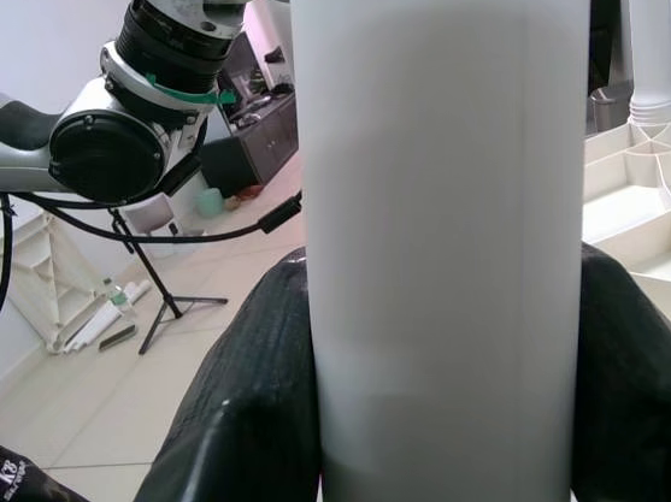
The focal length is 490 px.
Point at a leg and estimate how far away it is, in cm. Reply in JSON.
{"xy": [439, 202], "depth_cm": 5.5}
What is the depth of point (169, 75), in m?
0.268
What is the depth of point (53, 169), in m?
0.273
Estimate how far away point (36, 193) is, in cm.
30.8
